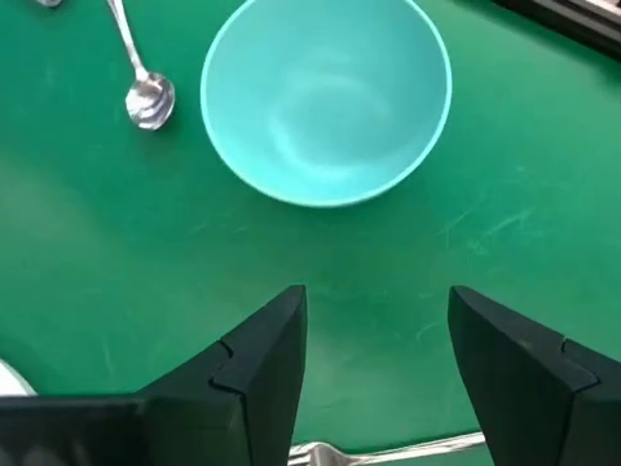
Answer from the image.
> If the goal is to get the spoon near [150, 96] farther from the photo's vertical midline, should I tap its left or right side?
Right.
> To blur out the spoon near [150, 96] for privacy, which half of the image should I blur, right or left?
Left.
